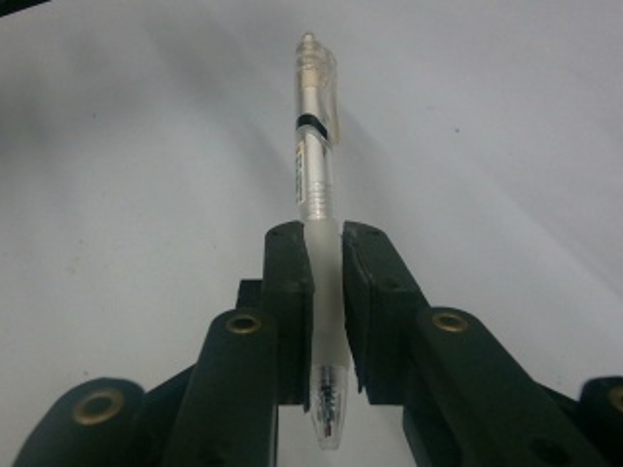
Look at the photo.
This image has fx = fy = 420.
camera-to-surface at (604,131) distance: 21 cm
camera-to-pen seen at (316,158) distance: 12 cm
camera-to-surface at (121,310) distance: 17 cm
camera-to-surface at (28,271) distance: 19 cm
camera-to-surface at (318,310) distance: 9 cm
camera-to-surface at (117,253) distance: 19 cm
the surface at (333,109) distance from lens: 15 cm
